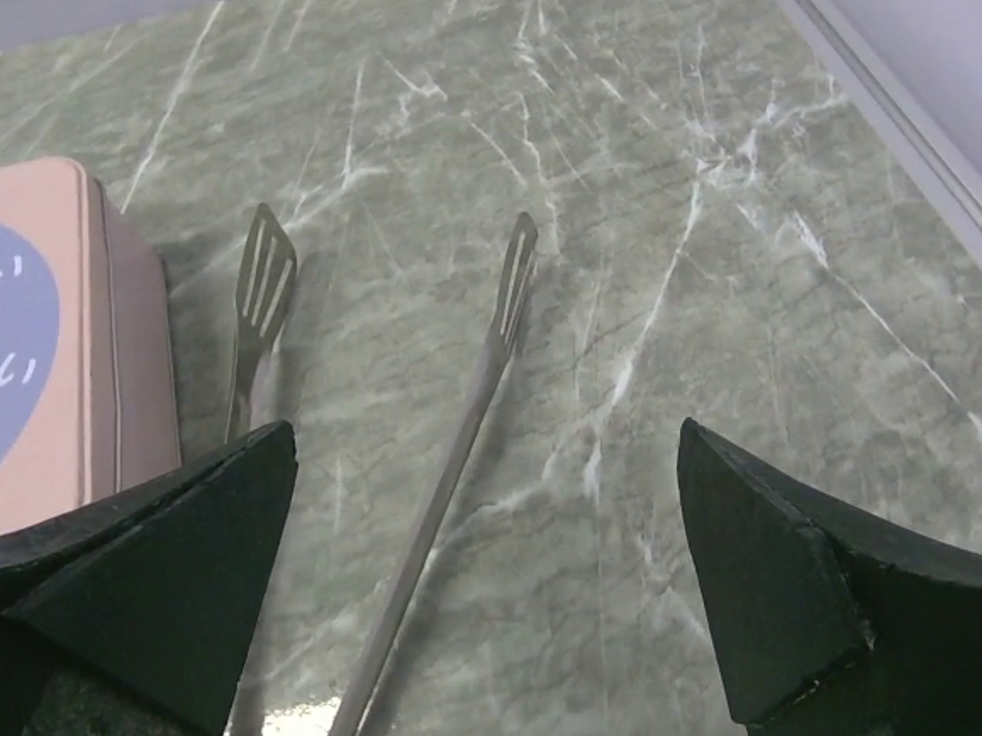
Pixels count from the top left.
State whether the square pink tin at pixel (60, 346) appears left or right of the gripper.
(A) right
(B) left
(B)

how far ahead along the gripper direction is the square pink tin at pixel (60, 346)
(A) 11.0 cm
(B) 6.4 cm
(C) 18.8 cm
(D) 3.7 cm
(B)

